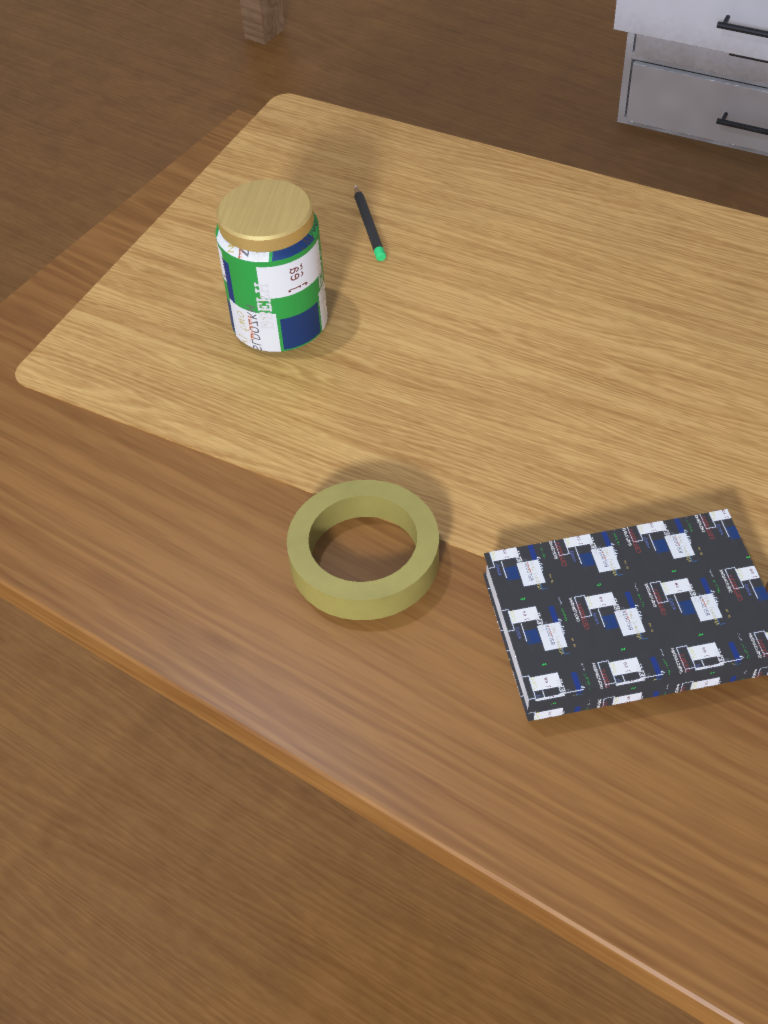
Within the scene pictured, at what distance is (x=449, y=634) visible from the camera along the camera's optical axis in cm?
86.5

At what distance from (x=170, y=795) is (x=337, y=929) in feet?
0.981

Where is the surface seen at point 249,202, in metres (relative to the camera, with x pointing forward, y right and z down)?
(0.976, -0.103, -0.237)

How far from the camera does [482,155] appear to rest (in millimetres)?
1199

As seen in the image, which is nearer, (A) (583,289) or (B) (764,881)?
(B) (764,881)

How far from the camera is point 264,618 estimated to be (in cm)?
87.9

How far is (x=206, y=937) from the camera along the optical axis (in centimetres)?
160.8

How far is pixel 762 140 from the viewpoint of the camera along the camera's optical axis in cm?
254.0

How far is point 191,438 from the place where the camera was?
0.986m

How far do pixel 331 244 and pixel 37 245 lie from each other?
5.003 feet

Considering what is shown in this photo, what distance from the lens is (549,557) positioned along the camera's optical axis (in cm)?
87.0

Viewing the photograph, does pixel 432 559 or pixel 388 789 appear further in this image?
pixel 432 559

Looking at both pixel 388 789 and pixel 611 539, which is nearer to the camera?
pixel 388 789

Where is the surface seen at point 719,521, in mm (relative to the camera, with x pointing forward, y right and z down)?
(883, 233, 7)

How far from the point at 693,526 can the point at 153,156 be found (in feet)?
6.714

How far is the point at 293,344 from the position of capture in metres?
1.032

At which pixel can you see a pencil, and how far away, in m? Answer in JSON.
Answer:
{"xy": [369, 225], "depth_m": 1.127}

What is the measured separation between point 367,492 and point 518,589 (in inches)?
5.32
